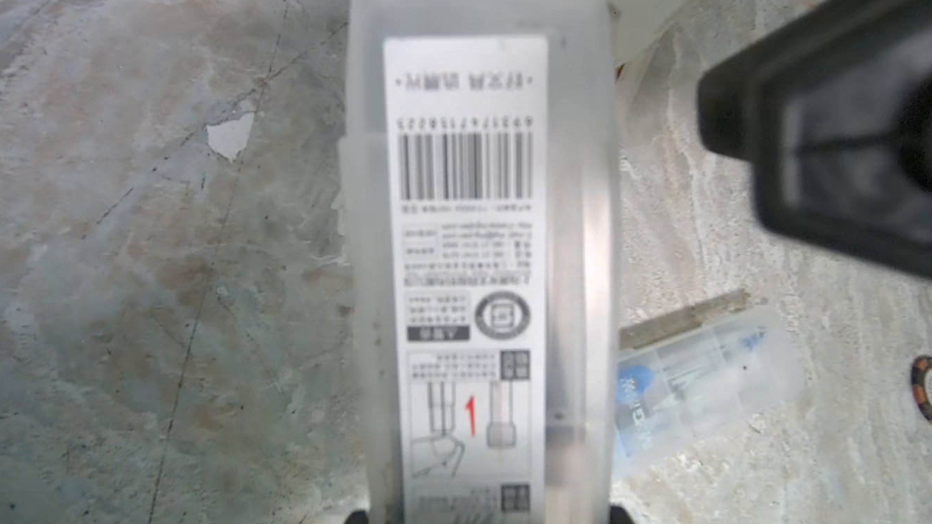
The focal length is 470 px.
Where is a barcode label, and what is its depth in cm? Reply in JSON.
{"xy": [450, 166], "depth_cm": 7.4}
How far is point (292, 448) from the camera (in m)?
0.16
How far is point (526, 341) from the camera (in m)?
0.08
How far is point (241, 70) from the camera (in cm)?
19.5
